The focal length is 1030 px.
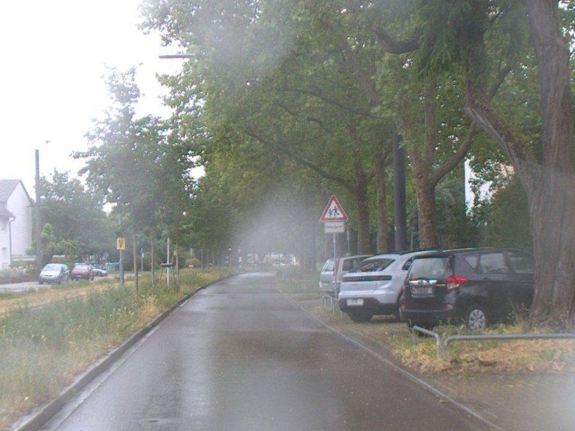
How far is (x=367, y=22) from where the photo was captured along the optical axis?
62.3ft

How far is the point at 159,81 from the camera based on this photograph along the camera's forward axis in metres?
47.6

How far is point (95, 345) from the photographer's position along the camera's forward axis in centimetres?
1567

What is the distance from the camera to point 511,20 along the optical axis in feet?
56.6

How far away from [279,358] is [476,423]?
822 inches

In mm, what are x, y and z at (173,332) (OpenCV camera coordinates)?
(-2510, 2445, 22451)

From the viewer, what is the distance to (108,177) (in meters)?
30.4

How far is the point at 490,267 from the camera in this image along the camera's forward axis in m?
19.6

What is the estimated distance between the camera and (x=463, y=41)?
724 inches

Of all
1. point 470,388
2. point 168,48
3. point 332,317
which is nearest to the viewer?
point 470,388

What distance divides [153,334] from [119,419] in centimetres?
1133

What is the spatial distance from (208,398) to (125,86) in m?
21.1

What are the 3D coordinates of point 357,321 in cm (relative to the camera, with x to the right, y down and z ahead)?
(171, 249, 2517)

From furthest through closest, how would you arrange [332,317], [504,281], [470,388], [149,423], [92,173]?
[92,173] > [332,317] > [504,281] > [470,388] > [149,423]

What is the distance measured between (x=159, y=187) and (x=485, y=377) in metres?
19.8

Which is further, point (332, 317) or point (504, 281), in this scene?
point (332, 317)

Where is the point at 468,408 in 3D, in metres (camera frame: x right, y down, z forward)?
(1.90, 1.93, 10.78)

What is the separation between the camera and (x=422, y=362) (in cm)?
1460

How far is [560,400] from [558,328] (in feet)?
17.6

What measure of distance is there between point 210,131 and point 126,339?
22245mm

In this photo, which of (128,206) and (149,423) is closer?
(149,423)

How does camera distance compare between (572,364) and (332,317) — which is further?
(332,317)

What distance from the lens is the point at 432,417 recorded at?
1009cm
